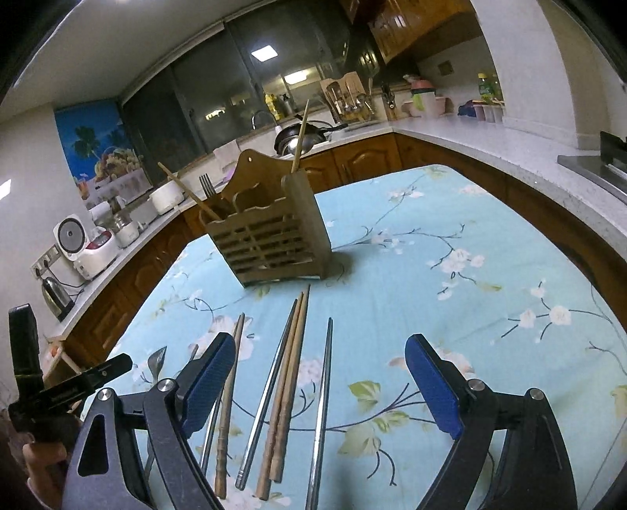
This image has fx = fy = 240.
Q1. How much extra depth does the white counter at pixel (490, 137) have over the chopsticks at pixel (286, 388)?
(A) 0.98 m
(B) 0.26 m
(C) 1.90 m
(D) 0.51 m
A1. (B)

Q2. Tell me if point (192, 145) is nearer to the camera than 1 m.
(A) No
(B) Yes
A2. (A)

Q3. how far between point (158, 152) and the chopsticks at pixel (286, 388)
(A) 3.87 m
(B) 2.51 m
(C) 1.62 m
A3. (B)

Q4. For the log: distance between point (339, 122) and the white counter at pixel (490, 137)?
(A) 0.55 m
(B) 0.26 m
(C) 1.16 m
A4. (C)

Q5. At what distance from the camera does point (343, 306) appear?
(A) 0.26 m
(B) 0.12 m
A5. (A)

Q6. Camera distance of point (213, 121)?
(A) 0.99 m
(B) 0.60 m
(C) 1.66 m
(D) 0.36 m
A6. (C)

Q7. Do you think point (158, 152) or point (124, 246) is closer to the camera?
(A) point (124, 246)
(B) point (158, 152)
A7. (A)

